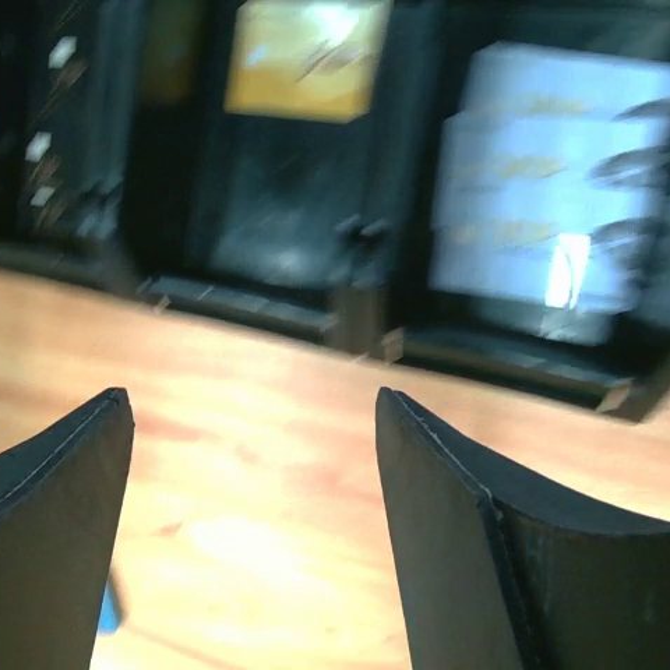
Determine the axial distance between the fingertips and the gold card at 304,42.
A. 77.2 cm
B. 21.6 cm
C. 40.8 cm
B. 21.6 cm
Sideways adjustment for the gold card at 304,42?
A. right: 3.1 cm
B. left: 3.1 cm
A. right: 3.1 cm
